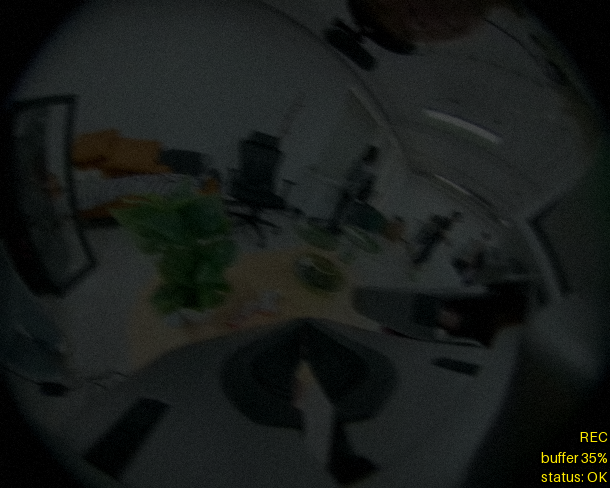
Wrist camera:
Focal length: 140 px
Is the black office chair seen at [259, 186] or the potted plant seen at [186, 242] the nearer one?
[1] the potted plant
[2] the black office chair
1
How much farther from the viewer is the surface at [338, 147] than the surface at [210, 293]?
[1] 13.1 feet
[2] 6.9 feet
2
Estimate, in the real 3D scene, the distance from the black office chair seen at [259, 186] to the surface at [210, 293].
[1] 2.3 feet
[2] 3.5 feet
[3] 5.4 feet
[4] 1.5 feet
3
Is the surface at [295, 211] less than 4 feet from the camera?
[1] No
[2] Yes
1
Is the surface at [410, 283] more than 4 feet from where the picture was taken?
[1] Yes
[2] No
1
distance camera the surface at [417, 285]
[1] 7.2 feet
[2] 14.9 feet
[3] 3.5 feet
1
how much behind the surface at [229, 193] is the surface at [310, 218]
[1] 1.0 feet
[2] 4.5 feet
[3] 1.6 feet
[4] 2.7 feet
2
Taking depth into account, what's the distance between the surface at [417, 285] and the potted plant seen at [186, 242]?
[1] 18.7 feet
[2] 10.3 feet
2
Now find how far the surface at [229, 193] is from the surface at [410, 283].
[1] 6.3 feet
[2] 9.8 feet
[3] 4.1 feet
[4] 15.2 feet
2
